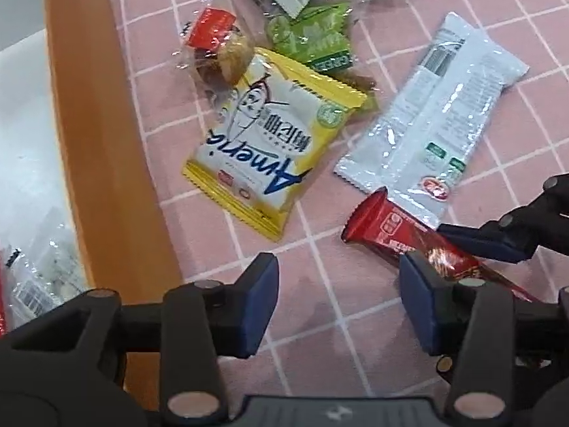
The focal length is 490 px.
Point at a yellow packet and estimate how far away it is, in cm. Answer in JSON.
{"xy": [276, 140], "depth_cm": 25.2}
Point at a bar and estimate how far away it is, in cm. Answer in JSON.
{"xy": [397, 236], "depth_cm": 23.8}
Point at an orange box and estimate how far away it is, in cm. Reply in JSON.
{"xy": [74, 24], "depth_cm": 20.8}
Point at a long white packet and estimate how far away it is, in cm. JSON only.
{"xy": [434, 122], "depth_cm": 27.4}
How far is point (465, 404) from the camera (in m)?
0.060
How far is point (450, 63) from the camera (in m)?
0.287
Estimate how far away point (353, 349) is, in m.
0.235
